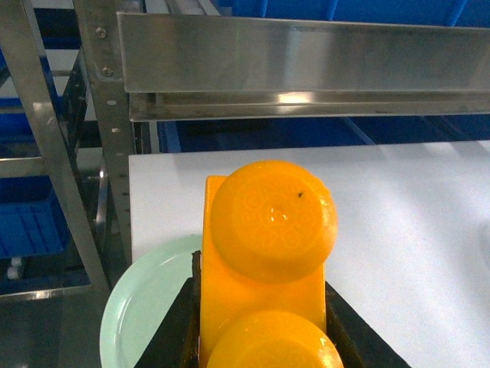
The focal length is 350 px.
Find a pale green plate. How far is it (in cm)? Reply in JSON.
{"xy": [145, 319], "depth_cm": 30.7}
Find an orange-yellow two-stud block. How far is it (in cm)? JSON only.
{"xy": [270, 259], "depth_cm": 6.8}
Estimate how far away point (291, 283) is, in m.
0.077
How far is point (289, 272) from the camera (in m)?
0.071
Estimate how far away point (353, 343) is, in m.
0.071
